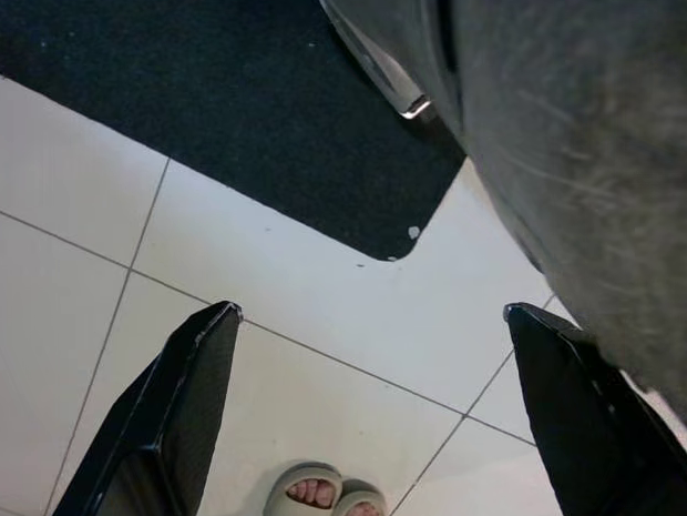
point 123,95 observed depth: 58.8 centimeters.
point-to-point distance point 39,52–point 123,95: 11.2 centimeters.
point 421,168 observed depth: 63.5 centimeters.
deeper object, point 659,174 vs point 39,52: Point 39,52.
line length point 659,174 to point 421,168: 53.5 centimeters.
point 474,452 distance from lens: 85.5 centimeters.
